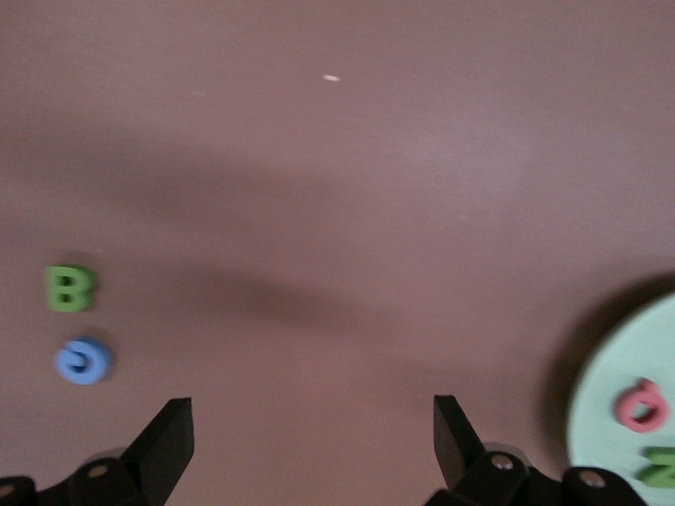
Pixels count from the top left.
what is distance of the point at x=168, y=200 to the camera 26.1 cm
From the point at x=157, y=19, how far is the point at x=168, y=200? 10.7 cm
Find the distance between the point at x=7, y=317 and the point at x=30, y=276. 3.5 cm
I'd like the distance from the camera to the point at x=7, y=317. 27.8 cm
What's the distance to the point at x=272, y=135 from the camera position? 25.3 cm
i need the depth for the point at x=302, y=456 30.1 cm
What is the direct line distance between the point at x=30, y=91 and the point at x=272, y=135? 15.0 cm
